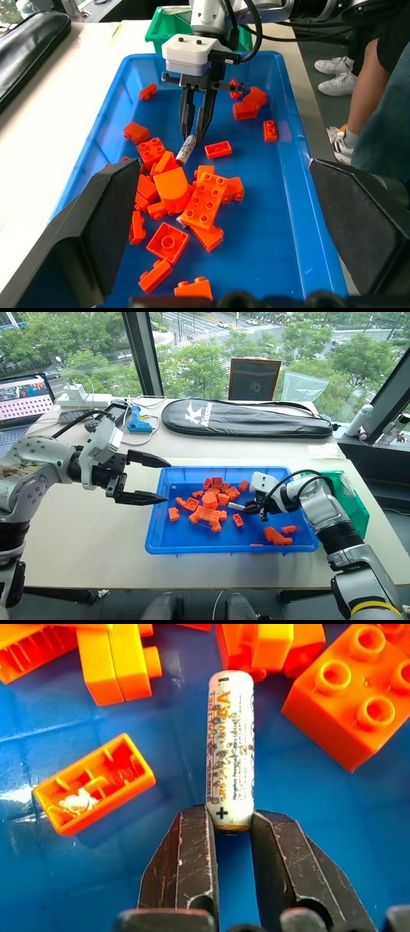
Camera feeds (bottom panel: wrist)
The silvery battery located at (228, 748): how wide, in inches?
0.6 in
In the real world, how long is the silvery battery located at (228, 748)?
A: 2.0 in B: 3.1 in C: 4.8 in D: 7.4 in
A: 2.0 in
